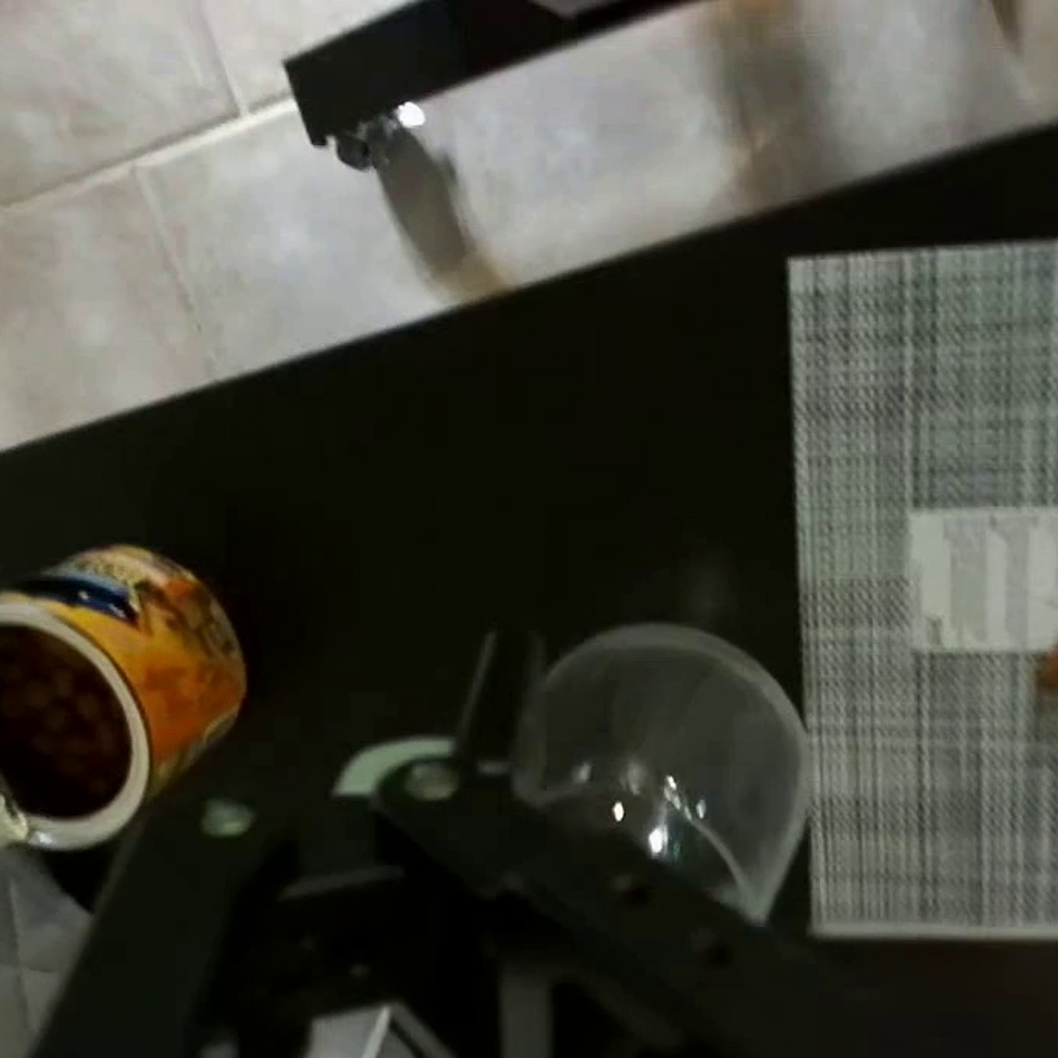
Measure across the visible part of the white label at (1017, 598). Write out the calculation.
True size ≈ 4.6 cm
Edge pixels: (1016, 508), (1018, 651)
Apparent size = √((1018 − 1016)² + (651 − 508)²) = 143 px
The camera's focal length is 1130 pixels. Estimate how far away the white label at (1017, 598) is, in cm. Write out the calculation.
Depth = focal length × true size ÷ apparent size = 1130 × 4.6 ÷ 143 = 36.3 cm
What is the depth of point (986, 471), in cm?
33.8
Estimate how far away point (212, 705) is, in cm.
39.9
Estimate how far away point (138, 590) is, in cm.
38.6
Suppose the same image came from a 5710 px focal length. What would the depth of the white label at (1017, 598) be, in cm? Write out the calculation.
Depth = focal length × true size ÷ apparent size = 5710 × 4.6 ÷ 143 = 183.7 cm
